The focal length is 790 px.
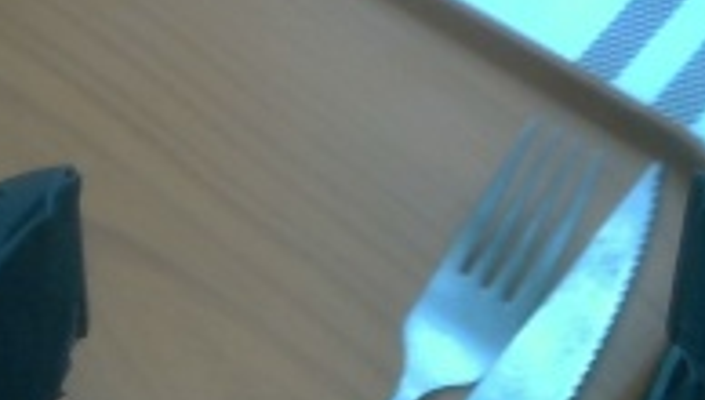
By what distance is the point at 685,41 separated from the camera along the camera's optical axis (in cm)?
21.0

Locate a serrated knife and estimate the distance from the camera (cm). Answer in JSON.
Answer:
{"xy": [517, 390], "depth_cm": 17.8}

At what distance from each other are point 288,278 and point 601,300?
0.244 ft

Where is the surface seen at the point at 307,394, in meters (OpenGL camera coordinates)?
(-0.011, -0.046, -0.189)

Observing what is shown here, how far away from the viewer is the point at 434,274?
195mm

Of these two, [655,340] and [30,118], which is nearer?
[655,340]

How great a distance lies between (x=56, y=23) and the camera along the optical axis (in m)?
0.250

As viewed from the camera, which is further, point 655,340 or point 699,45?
point 699,45

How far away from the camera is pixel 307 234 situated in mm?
205

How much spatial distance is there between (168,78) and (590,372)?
0.142 m

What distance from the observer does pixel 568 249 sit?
0.190 m

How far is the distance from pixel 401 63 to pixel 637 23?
6.4cm

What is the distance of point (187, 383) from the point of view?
0.195 meters

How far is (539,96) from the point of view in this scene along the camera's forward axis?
20.8cm

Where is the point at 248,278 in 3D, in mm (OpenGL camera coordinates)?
(-27, -20, -203)

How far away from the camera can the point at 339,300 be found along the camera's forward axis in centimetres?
19.7

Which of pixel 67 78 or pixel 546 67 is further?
pixel 67 78

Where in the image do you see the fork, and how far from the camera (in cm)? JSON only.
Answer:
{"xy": [445, 321], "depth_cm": 18.9}

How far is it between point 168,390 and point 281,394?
0.029m
